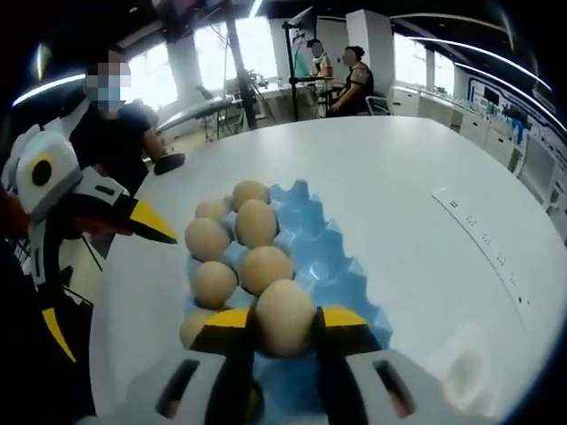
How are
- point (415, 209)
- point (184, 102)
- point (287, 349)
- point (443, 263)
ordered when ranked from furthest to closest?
point (184, 102) > point (415, 209) > point (443, 263) > point (287, 349)

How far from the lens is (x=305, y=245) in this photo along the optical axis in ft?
0.555

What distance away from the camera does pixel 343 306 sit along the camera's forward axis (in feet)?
0.419

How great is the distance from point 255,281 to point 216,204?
0.357 feet

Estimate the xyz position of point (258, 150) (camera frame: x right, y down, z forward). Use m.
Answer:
(-0.057, -0.146, 0.422)

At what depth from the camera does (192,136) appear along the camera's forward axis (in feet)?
10.885

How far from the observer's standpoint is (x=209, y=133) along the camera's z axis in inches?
125.59

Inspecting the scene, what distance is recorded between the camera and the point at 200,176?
0.368 metres

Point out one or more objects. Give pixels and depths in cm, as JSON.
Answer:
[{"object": "blue egg tray", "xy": [332, 267], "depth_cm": 15.2}, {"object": "tan egg", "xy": [284, 315], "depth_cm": 9.1}, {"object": "large round white table", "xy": [416, 169], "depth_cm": 30.0}]

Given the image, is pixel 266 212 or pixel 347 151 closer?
pixel 266 212

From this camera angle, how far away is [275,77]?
131.27 inches

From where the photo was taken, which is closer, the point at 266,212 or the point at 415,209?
the point at 266,212

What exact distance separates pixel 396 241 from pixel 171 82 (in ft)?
15.119

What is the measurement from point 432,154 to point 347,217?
350 mm

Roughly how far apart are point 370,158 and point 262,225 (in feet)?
0.935

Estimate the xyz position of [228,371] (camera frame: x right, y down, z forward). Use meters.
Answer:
(-0.019, 0.054, 0.046)

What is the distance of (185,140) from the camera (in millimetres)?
3246

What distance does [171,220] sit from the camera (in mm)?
271
